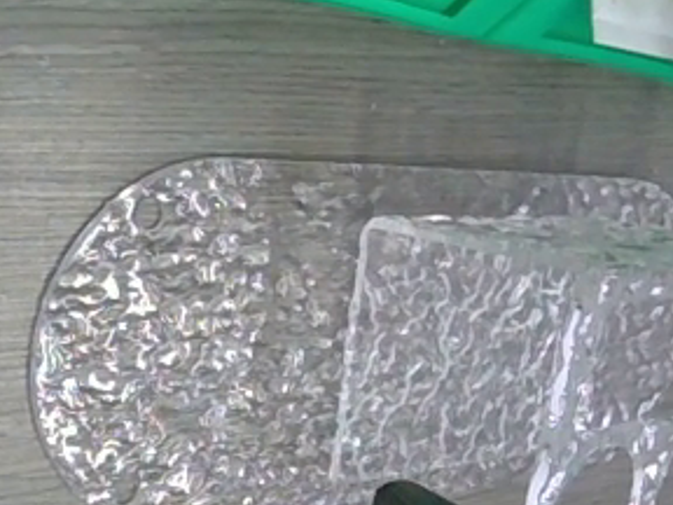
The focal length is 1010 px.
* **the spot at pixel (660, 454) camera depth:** 314 millimeters
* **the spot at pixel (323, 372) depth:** 339 millimeters
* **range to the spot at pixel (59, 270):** 270 millimeters
